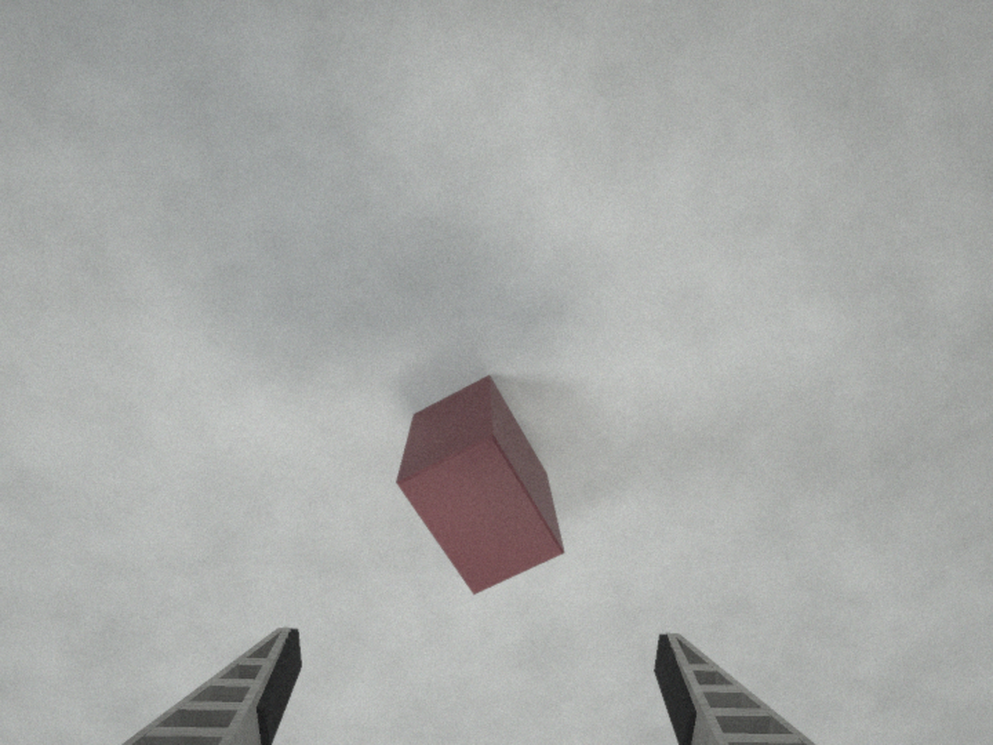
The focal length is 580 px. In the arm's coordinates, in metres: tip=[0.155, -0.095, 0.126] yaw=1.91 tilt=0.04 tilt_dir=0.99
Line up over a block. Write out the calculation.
Block: pixel (480, 487)
Spot straight below the gripper: (478, 481)
Error right in the image ≈ 0.001 m
Error up in the image ≈ -0.003 m
Image right, in the arm's axes = (cos(yaw), sin(yaw)) = (cos(1.91), sin(1.91)) = (-0.333, 0.943)
Image up, in the arm's axes = (-sin(yaw), cos(yaw)) = (-0.943, -0.333)
Move = error right × image right + error up × image up = 0.001 × (-0.333, 0.943) + (-0.003) × (-0.943, -0.333) = (0.002, 0.002) m
Target = tip + move = (0.155, -0.095) + (0.002, 0.002) = (0.157, -0.093) m
Distance to move = √(0.002² + 0.002²) = 0.003 m
Lined up before moving (within 0.02 m)? 0.003 < 0.02, so yes
